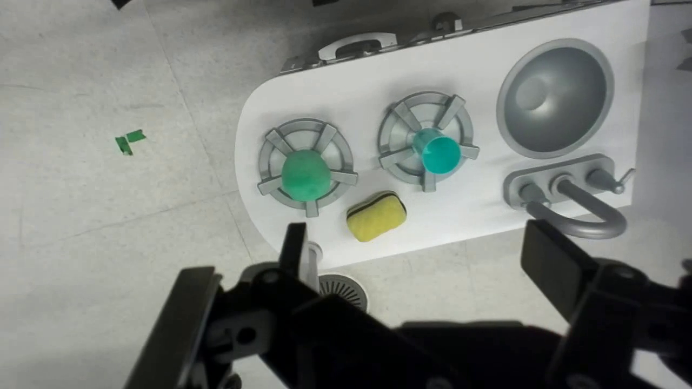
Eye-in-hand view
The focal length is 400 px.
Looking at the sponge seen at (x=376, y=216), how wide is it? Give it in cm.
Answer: About 5.3 centimetres.
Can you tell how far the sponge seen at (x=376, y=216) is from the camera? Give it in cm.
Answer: About 56.1 centimetres from the camera.
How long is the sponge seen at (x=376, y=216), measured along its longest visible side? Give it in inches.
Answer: That's around 3.3 inches.
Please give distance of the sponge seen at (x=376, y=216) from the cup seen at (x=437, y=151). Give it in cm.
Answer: My estimate is 13.7 centimetres.
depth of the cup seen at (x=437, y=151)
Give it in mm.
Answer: The camera is 473 millimetres from the cup seen at (x=437, y=151).
